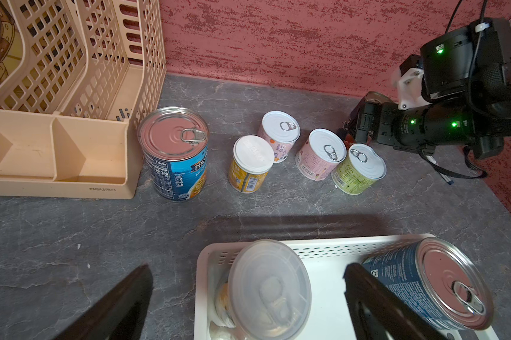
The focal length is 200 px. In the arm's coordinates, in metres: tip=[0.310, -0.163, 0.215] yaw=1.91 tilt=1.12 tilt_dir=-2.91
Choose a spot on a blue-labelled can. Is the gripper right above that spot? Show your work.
Blue-labelled can: at (173, 129)
Going straight down, the gripper lands at: (228, 290)
Gap right in the picture: about -0.077 m
Gap up in the picture: about 0.172 m
Picture right, in the arm's axes = (cos(yaw), sin(yaw)) = (cos(1.91), sin(1.91)) = (-0.333, 0.943)
Picture up, in the arm's axes = (-sin(yaw), cos(yaw)) = (-0.943, -0.333)
Move = gap right * picture right + gap up * picture up = -0.077 * (-0.333, 0.943) + 0.172 * (-0.943, -0.333) = (-0.137, -0.130) m
Goal = tip + move = (0.310, -0.163) + (-0.137, -0.130) = (0.173, -0.293) m
Distance to move = sqrt((-0.137)^2 + (-0.130)^2) = 0.189 m
Lined up (within 0.02 m)? 0.189 >= 0.02, so no
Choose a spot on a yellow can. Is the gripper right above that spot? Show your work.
Yellow can: at (253, 152)
Going straight down, the gripper lands at: (228, 290)
Gap right in the picture: about 0.038 m
Gap up in the picture: about 0.180 m
Picture right, in the arm's axes = (cos(yaw), sin(yaw)) = (cos(1.91), sin(1.91)) = (-0.333, 0.943)
Picture up, in the arm's axes = (-sin(yaw), cos(yaw)) = (-0.943, -0.333)
Move = gap right * picture right + gap up * picture up = 0.038 * (-0.333, 0.943) + 0.180 * (-0.943, -0.333) = (-0.182, -0.024) m
Goal = tip + move = (0.310, -0.163) + (-0.182, -0.024) = (0.128, -0.187) m
Distance to move = sqrt((-0.182)^2 + (-0.024)^2) = 0.184 m
Lined up (within 0.02 m)? 0.184 >= 0.02, so no
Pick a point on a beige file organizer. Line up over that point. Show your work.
Beige file organizer: at (55, 144)
Going straight down, the gripper lands at: (228, 290)
Gap right in the picture: about -0.217 m
Gap up in the picture: about 0.149 m
Picture right, in the arm's axes = (cos(yaw), sin(yaw)) = (cos(1.91), sin(1.91)) = (-0.333, 0.943)
Picture up, in the arm's axes = (-sin(yaw), cos(yaw)) = (-0.943, -0.333)
Move = gap right * picture right + gap up * picture up = -0.217 * (-0.333, 0.943) + 0.149 * (-0.943, -0.333) = (-0.068, -0.254) m
Goal = tip + move = (0.310, -0.163) + (-0.068, -0.254) = (0.242, -0.417) m
Distance to move = sqrt((-0.068)^2 + (-0.254)^2) = 0.263 m
Lined up before moving (within 0.02 m)? 0.263 >= 0.02, so no
